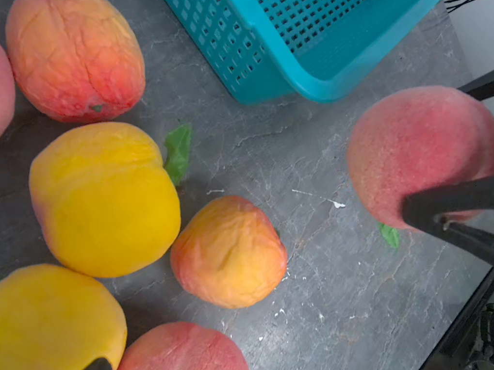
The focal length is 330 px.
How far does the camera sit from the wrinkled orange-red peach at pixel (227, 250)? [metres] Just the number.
0.192

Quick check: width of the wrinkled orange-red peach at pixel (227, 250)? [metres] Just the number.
0.063

